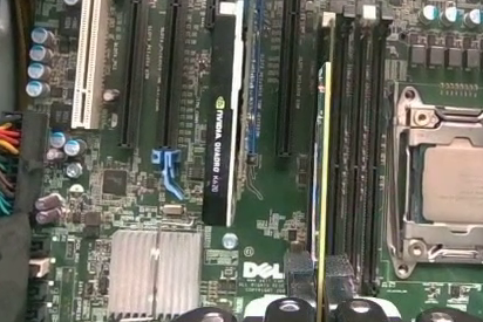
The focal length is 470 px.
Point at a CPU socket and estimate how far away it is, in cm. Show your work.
Position in the image: (456, 164)
Opposite edges: (456, 263), (459, 108)
Span in pixels = sqrt((459 - 456)^2 + (263 - 108)^2) = 155 px
Real span: about 8.3 cm
Distance from the camera = focal length * real span / span in pixels = 470 * 8.3 / 155 = 25.2 cm
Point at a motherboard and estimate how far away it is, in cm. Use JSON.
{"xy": [151, 103], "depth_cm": 24.5}
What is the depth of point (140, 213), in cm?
24.1
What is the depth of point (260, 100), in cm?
25.0
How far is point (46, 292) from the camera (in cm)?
23.4
